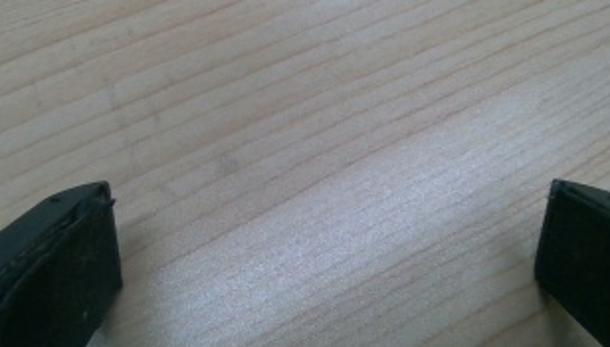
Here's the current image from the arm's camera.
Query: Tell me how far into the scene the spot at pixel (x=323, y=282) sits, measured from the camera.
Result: 3.8 inches
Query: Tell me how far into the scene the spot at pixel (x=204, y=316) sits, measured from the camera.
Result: 3.7 inches
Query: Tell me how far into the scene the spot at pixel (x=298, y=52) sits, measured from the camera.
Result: 4.9 inches
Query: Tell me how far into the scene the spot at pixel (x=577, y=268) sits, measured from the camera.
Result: 3.1 inches
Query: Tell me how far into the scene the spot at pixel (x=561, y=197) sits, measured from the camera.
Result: 3.2 inches
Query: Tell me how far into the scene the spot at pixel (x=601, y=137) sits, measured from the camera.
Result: 4.5 inches
